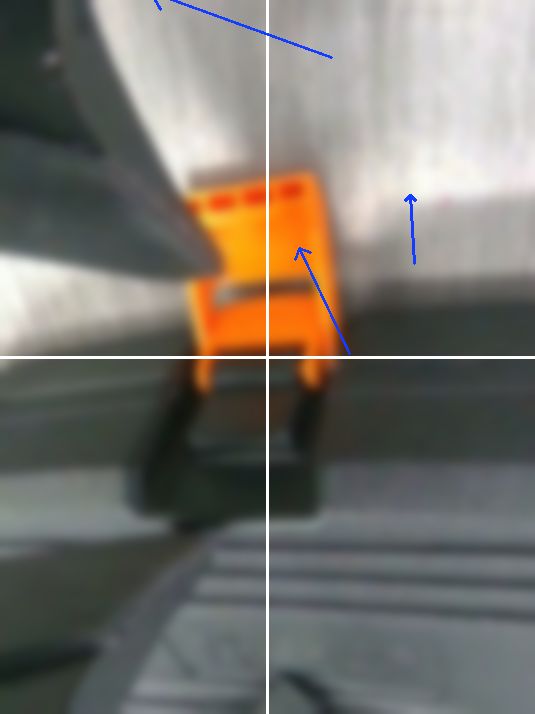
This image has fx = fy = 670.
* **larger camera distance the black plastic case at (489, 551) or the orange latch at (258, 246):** the orange latch
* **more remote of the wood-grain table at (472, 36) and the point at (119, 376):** the point at (119, 376)
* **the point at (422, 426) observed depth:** 14 centimetres
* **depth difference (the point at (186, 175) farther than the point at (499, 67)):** 3 centimetres
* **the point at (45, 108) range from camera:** 7 centimetres
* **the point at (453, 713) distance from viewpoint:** 17 centimetres
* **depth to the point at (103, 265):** 14 centimetres
